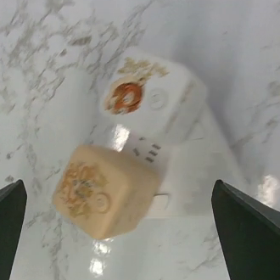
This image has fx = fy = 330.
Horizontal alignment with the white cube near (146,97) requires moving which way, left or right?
Right.
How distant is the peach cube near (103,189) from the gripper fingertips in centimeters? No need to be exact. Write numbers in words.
Nine centimetres.
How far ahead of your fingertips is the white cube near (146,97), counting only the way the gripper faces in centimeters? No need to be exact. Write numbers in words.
Nine centimetres.
